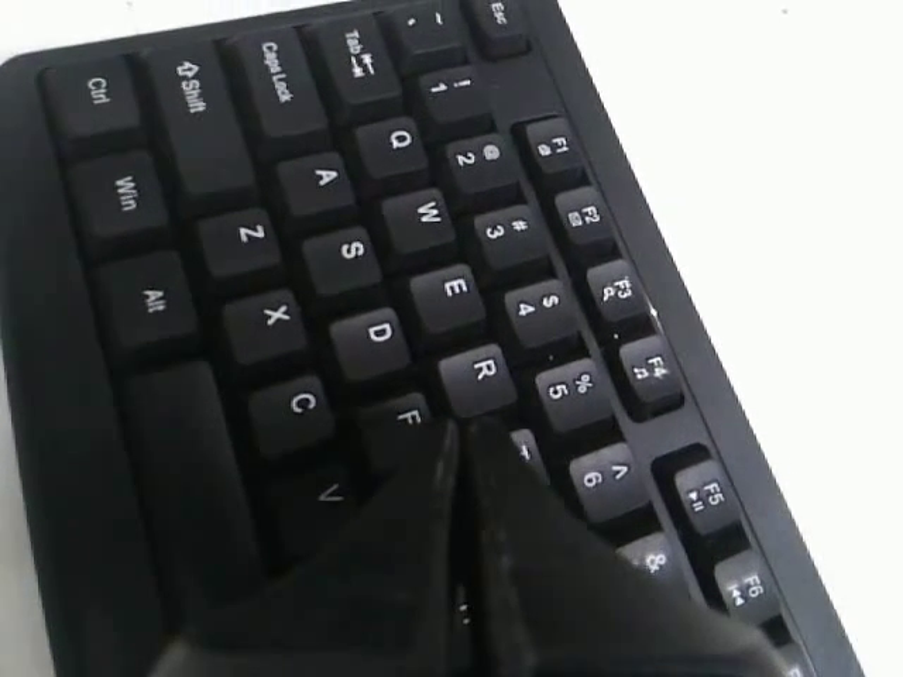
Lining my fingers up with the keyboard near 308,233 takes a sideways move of 3.1 cm left.
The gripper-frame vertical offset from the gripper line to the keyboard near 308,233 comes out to 3.7 cm up.
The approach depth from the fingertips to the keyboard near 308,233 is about 4.4 cm.
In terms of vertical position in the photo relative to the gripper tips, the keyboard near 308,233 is further up.
